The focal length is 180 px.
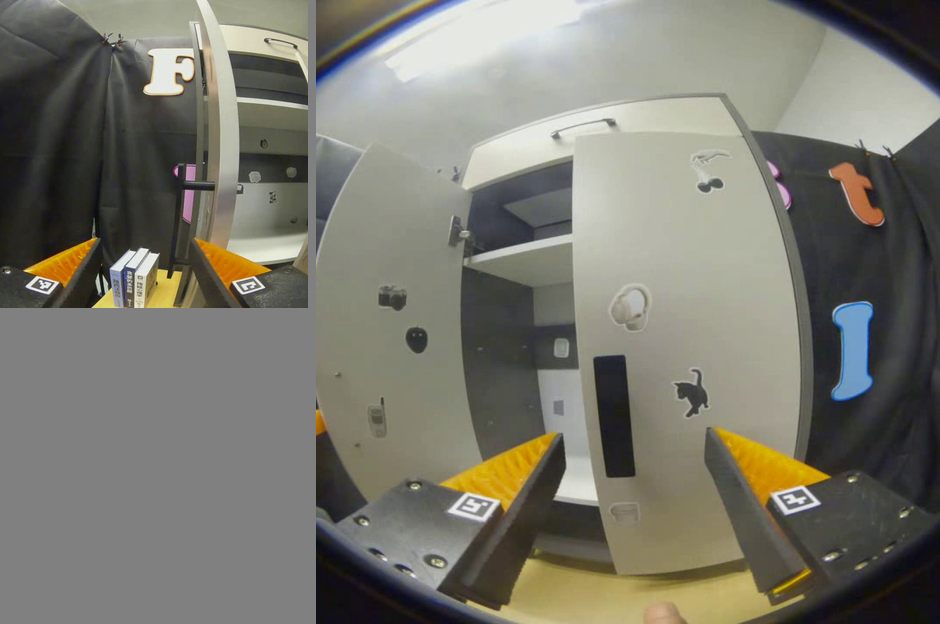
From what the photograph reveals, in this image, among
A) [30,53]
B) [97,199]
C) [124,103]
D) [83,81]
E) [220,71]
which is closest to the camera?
[220,71]

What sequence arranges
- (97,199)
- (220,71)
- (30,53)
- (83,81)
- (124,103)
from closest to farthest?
(220,71) < (30,53) < (83,81) < (97,199) < (124,103)

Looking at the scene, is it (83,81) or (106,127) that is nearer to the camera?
(83,81)

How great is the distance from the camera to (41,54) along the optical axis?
1.113 feet

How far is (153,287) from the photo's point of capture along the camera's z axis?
492 mm

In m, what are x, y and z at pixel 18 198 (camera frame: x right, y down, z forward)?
(-0.323, 0.116, 0.329)

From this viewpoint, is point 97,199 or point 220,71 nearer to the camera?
point 220,71

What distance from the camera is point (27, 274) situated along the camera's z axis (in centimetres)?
5.5

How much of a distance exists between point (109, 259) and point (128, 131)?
626 millimetres

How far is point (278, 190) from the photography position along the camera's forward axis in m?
0.54

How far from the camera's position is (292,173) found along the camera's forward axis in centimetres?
52.5

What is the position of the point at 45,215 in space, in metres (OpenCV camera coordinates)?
(-0.298, 0.188, 0.404)

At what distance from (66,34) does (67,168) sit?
0.51 metres

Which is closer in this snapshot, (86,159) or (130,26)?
(86,159)

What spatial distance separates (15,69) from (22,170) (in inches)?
10.85

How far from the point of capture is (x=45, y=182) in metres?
0.41

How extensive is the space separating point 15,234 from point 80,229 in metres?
0.26

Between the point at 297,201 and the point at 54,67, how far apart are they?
96.9 centimetres

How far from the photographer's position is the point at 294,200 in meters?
0.51

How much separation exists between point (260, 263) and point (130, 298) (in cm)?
39.7

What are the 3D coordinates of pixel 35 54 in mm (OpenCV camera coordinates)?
(-295, -296, 317)

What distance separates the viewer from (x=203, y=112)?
0.32 metres

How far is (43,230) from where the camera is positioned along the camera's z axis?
38.7 cm
